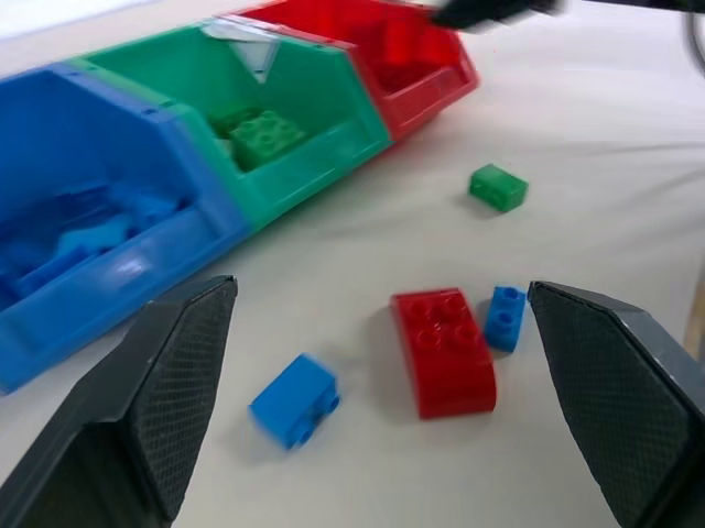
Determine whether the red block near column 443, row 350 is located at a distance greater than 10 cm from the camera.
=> Yes
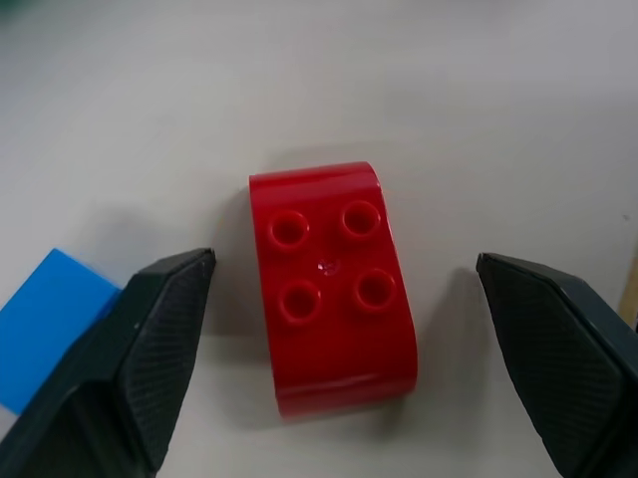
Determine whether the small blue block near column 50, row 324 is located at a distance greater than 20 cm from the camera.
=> No
